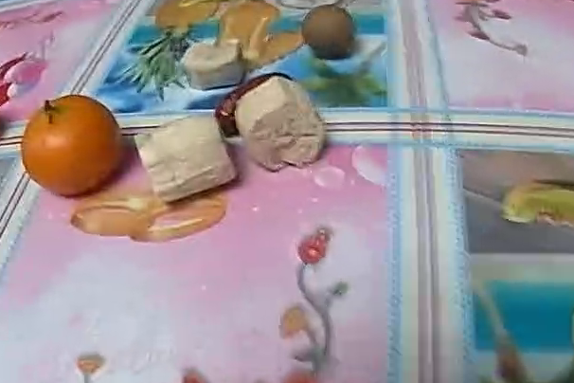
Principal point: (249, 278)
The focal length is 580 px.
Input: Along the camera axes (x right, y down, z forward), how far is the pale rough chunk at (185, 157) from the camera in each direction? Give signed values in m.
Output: (-0.018, -0.033, 0.175)
